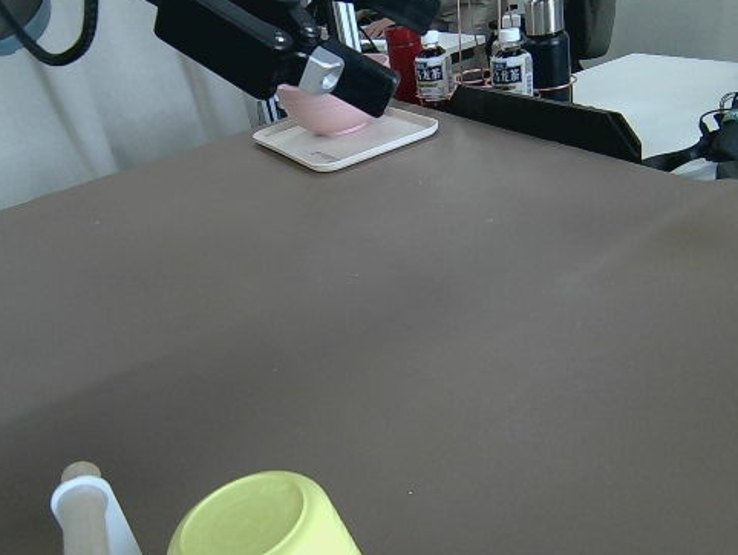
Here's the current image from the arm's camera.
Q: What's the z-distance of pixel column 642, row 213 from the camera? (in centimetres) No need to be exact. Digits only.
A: 73
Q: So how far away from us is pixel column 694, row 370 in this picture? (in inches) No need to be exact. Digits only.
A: 20
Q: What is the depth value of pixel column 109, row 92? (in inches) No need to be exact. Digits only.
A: 70
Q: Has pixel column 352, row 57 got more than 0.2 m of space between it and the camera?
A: Yes
